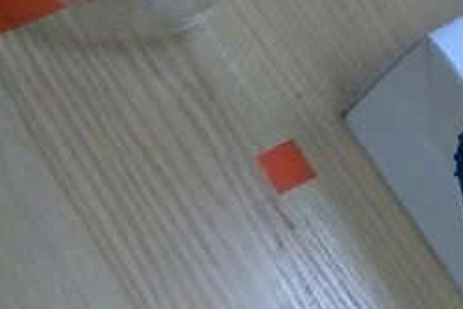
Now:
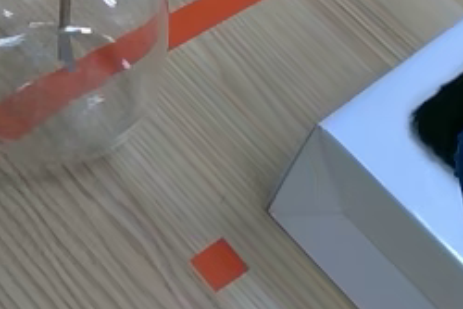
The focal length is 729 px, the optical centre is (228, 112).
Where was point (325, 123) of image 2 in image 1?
[435, 34]
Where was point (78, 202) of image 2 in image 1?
[146, 78]
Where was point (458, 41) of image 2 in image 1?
out of view
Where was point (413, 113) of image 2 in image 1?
out of view
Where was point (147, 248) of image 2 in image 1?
[212, 138]
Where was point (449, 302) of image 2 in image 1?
out of view
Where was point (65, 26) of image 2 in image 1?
out of view
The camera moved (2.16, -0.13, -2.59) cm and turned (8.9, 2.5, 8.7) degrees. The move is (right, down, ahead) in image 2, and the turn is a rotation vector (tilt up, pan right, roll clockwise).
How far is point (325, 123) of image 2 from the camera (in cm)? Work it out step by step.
In image 1: (435, 34)
Lens distortion: small
With the camera's turn undone = (435, 34) rotated by (-8.9, -2.5, -8.7) degrees = (394, 120)
Disparity in x = 394 − 325 = 69 px
Pixels from centre = 394 − 228 = 166 px
Depth = (focal length × move right − pixels from centre × move ahead) / disparity = (729 × 2.16 − 166 × (-2.59)) / 69 = (1574.64 − (-429.94)) / 69 = 2004.58 / 69 = 29.1 cm
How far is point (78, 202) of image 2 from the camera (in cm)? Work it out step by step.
In image 1: (146, 78)
Lens distortion: small
With the camera's turn undone = (146, 78) rotated by (-8.9, -2.5, -8.7) degrees = (117, 207)
Disparity in x = 117 − 78 = 39 px
Pixels from centre = 117 − 228 = -111 px
Depth = (focal length × move right − pixels from centre × move ahead) / disparity = (729 × 2.16 − (-111) × (-2.59)) / 39 = (1574.64 − 287.49) / 39 = 1287.15 / 39 = 33.0 cm
